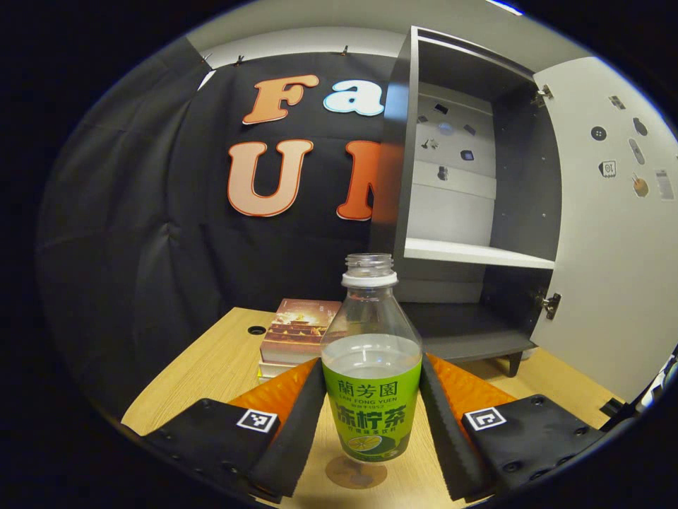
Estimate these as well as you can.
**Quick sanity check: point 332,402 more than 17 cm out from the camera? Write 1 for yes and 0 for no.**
0

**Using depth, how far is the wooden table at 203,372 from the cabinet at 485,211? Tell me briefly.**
~87.1 cm

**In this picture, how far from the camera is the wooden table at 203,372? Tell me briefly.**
Looks like 36.3 cm.

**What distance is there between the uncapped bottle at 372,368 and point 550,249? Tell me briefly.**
About 49.1 cm, straight-line.

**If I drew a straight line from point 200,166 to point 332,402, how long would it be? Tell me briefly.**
Estimated: 94.5 cm.

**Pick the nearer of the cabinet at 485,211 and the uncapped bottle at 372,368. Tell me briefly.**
the uncapped bottle

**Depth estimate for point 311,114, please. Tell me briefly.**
67.0 cm, roughly.

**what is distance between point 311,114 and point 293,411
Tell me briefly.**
Estimated: 89.0 cm.

